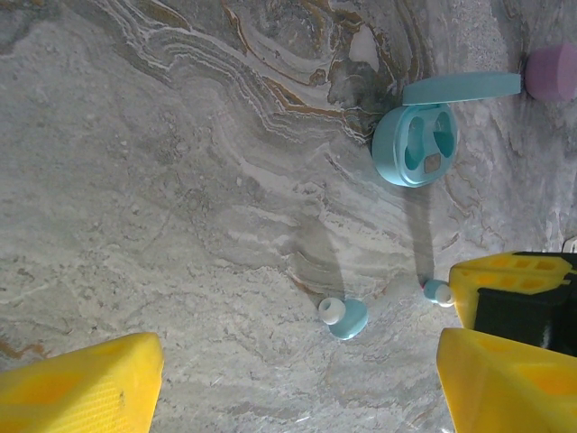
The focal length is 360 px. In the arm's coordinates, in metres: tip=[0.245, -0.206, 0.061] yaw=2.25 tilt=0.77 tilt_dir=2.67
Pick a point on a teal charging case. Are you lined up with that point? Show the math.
Teal charging case: pixel (416, 144)
Where the gripper would land if lowered straight down: (210, 297)
Offset right in the picture ≈ 0.103 m
Offset up in the picture ≈ 0.056 m
Picture right, in the arm's axes = (cos(yaw), sin(yaw)) = (cos(2.25), sin(2.25)) = (-0.628, 0.778)
Picture up, in the arm's axes = (-sin(yaw), cos(yaw)) = (-0.778, -0.628)
Move = offset right × picture right + offset up × picture up = 0.103 × (-0.628, 0.778) + 0.056 × (-0.778, -0.628) = (-0.108, 0.045) m
New position = tip + move = (0.245, -0.206) + (-0.108, 0.045) = (0.137, -0.161) m
Length of the move = √((-0.108)² + 0.045²) = 0.117 m
Lined up (within 0.02 m)? 0.117 ≥ 0.02, so no
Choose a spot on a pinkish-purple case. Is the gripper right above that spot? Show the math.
Pinkish-purple case: pixel (552, 72)
Where the gripper would land if lowered straight down: (210, 297)
Offset right in the picture ≈ 0.280 m
Offset up in the picture ≈ 0.114 m
Picture right, in the arm's axes = (cos(yaw), sin(yaw)) = (cos(2.25), sin(2.25)) = (-0.628, 0.778)
Picture up, in the arm's axes = (-sin(yaw), cos(yaw)) = (-0.778, -0.628)
Move = offset right × picture right + offset up × picture up = 0.280 × (-0.628, 0.778) + 0.114 × (-0.778, -0.628) = (-0.265, 0.146) m
New position = tip + move = (0.245, -0.206) + (-0.265, 0.146) = (-0.020, -0.060) m
Length of the move = √((-0.265)² + 0.146²) = 0.303 m
Lined up (within 0.02 m)? 0.303 ≥ 0.02, so no
